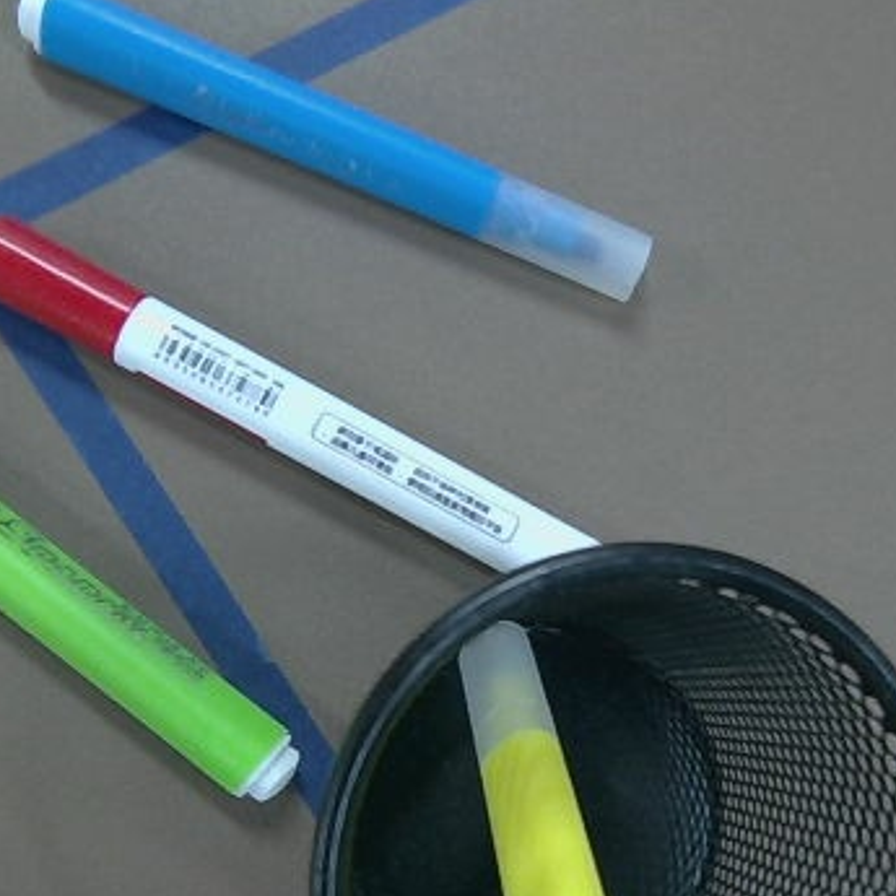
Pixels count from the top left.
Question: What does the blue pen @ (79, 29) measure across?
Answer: 0.6 inches

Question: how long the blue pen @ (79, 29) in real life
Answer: 5.2 inches

